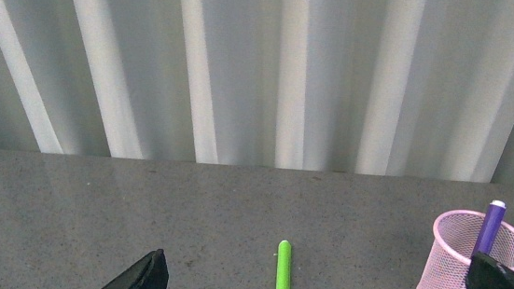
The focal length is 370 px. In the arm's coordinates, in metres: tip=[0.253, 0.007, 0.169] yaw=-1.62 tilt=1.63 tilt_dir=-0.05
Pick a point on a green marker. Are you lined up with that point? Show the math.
Green marker: pixel (283, 280)
Going straight down, the gripper lands: below the picture
Offset right in the picture ≈ 0.003 m
Offset up in the picture ≈ 0.253 m
Picture right, in the arm's axes = (cos(yaw), sin(yaw)) = (cos(-1.62), sin(-1.62)) = (-0.049, -0.999)
Picture up, in the arm's axes = (-sin(yaw), cos(yaw)) = (0.999, -0.049)
Move = offset right · picture right + offset up · picture up = 0.003 · (-0.049, -0.999) + 0.253 · (0.999, -0.049) = (0.253, -0.015) m
Target = tip + move = (0.253, 0.007) + (0.253, -0.015) = (0.506, -0.008) m
Distance to move = √(0.253² + (-0.015)²) = 0.253 m
Lined up (within 0.02 m)? 0.253 ≥ 0.02, so no
